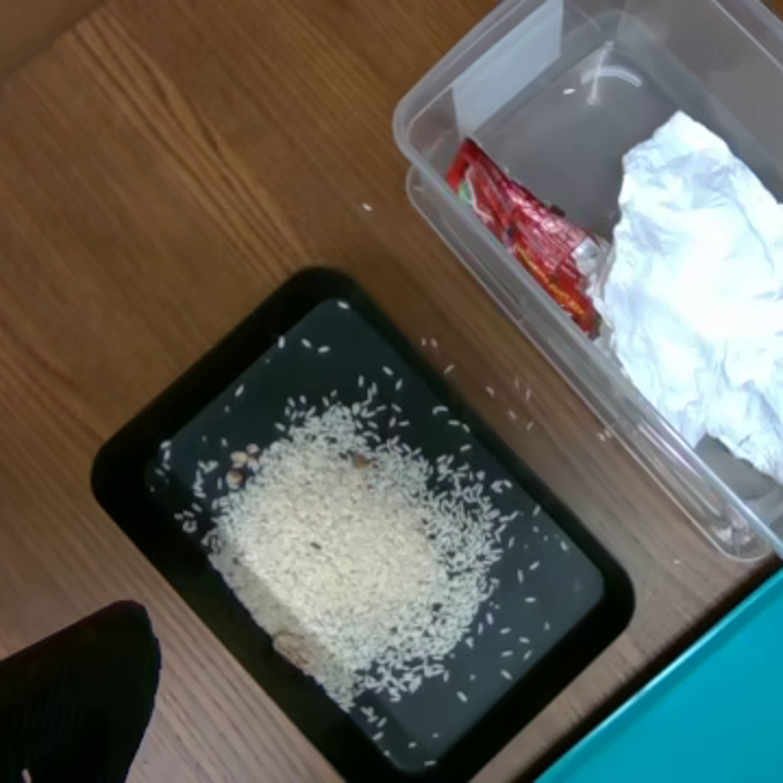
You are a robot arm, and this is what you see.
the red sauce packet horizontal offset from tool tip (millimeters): right by 29
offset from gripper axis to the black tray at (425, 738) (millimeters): left by 43, then down by 292
